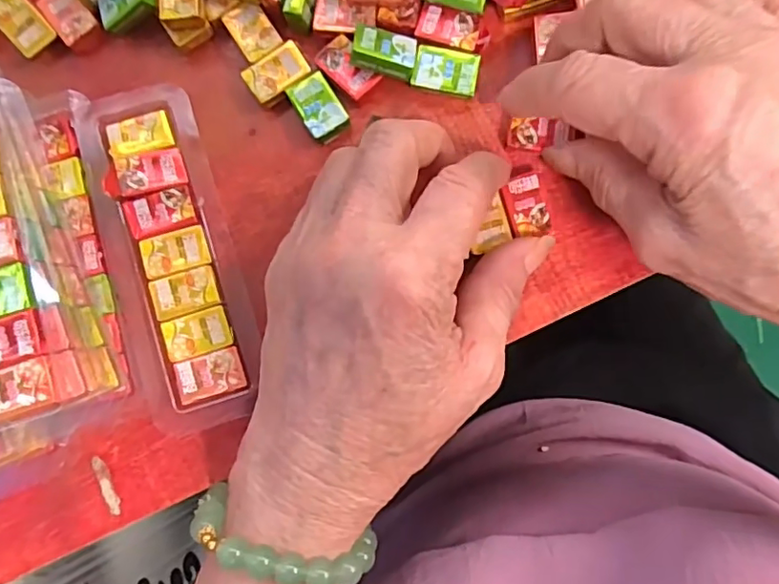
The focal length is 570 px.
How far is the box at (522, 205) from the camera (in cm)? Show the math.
Endpoints: (516, 167), (536, 236)
Real size ~ 2.8 cm
Apparent size = sqrt((536 - 516)**2 + (236 - 167)**2) = 72 px
Depth = focal length * real size / apparent size = 570 * 2.8 / 72 = 22.2 cm
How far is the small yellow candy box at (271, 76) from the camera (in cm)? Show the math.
Endpoints: (250, 91), (303, 55)
Real size ~ 2.6 cm
Apparent size = sqrt((303 - 250)**2 + (91 - 55)**2) = 64 px
Depth = focal length * real size / apparent size = 570 * 2.6 / 64 = 23.2 cm
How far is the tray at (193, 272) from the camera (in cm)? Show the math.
Endpoints: (134, 89), (214, 426)
Real size ~ 13.8 cm
Apparent size = sqrt((214 - 134)**2 + (426 - 89)**2) = 346 px
Depth = focal length * real size / apparent size = 570 * 13.8 / 346 = 22.7 cm
